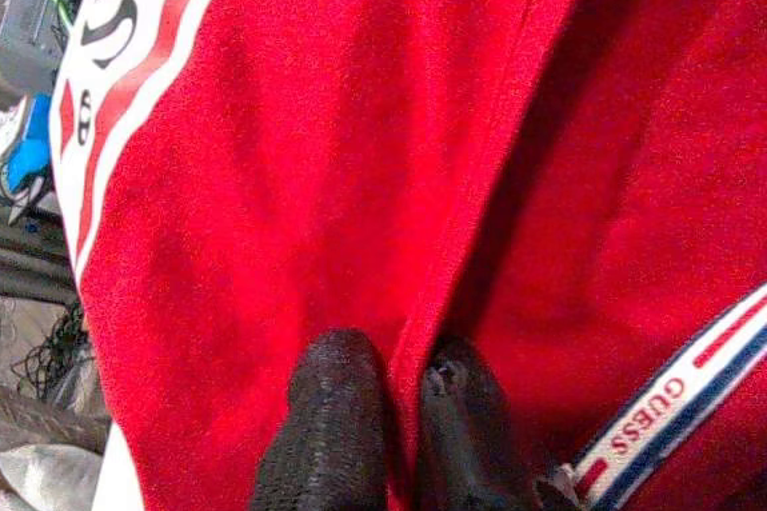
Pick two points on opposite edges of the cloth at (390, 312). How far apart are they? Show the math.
True span ≈ 12.6 cm
Edge pixels: (87, 312), (719, 312)
Span in pixels = 719 − 87 = 632 px
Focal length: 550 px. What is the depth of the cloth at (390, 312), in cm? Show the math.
Depth = focal length × true span / span in pixels = 550 × 12.6 / 632 = 11.0 cm
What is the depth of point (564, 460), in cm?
10.3
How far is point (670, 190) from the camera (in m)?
0.091
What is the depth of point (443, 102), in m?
0.096
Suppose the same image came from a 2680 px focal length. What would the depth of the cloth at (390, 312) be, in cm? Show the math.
Depth = focal length × true span / span in pixels = 2680 × 12.6 / 632 = 53.4 cm
